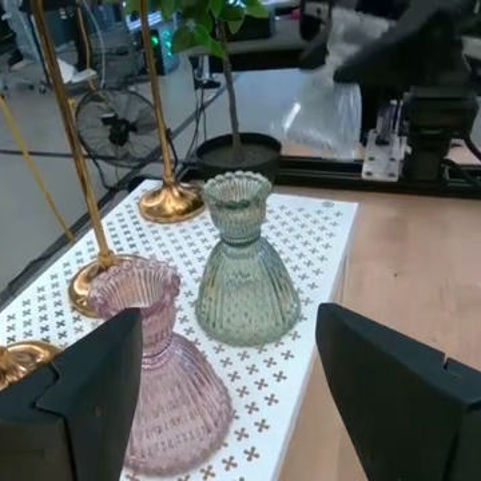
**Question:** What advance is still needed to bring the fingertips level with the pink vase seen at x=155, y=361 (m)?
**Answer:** 0.067 meters.

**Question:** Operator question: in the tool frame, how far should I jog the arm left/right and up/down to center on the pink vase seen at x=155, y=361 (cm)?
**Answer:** Left by 2.4 centimeters; down by 5.9 centimeters.

